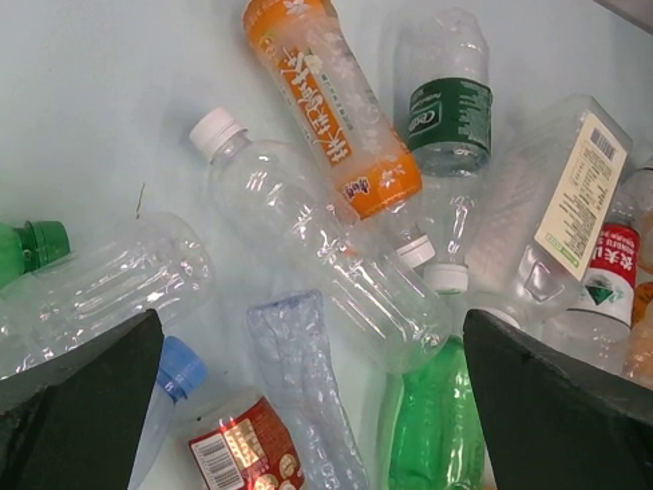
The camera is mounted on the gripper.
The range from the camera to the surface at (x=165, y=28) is 0.369 m.
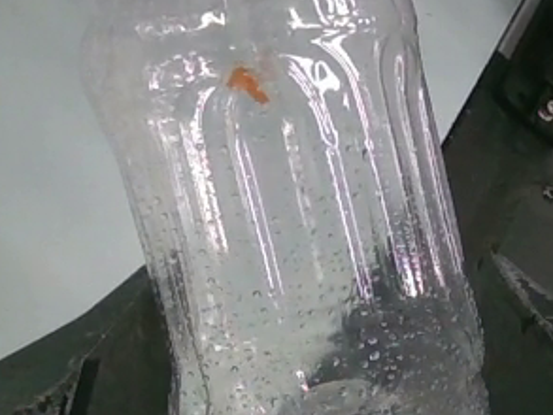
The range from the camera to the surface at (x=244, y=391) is 0.128 m.
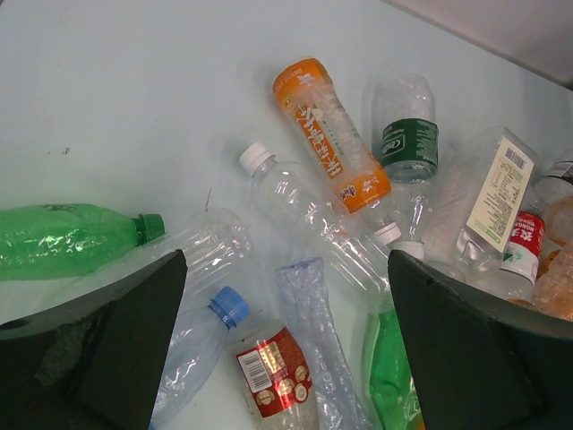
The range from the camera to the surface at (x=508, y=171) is 0.401 m.
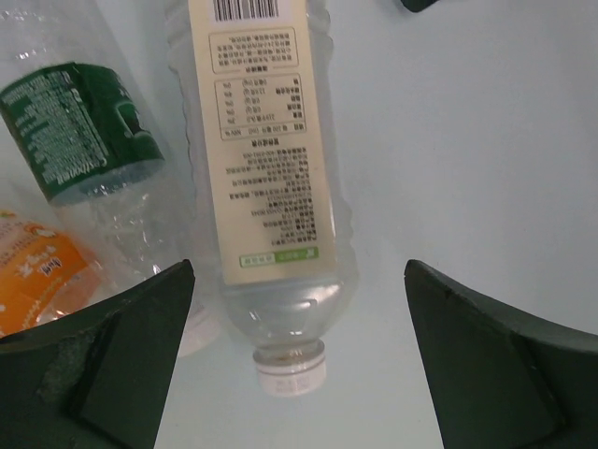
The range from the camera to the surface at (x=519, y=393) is 0.068 m.
